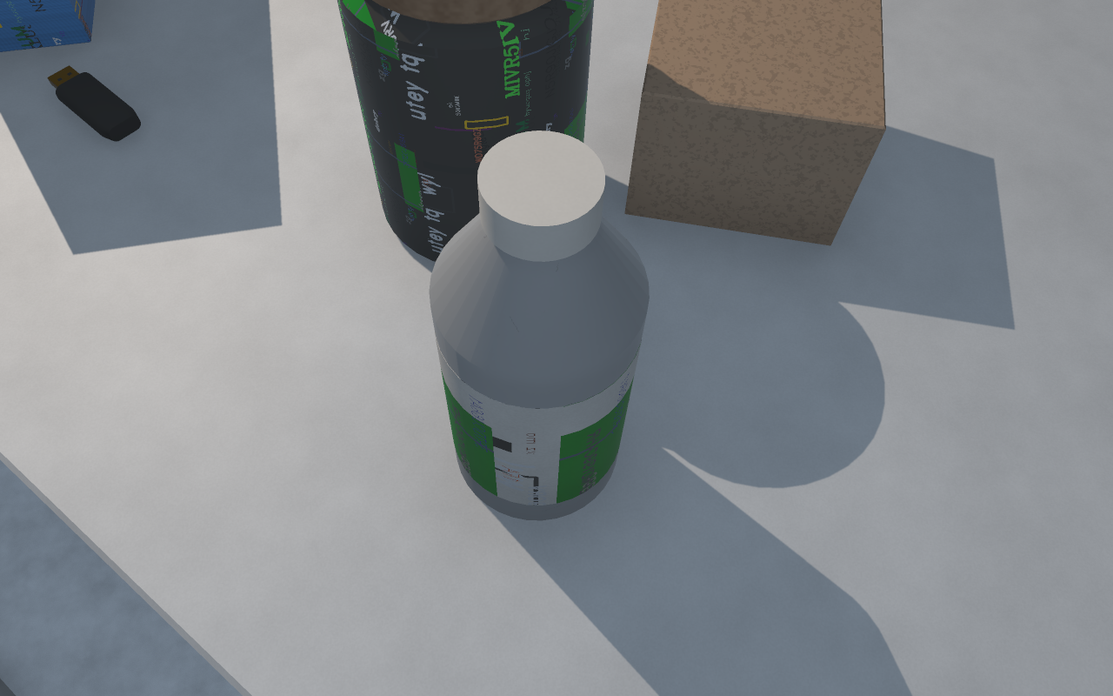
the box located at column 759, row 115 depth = 323 mm.
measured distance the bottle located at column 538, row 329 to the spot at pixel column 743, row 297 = 169 mm.
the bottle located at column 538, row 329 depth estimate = 216 mm.
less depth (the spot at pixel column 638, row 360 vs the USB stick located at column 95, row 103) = The spot at pixel column 638, row 360.
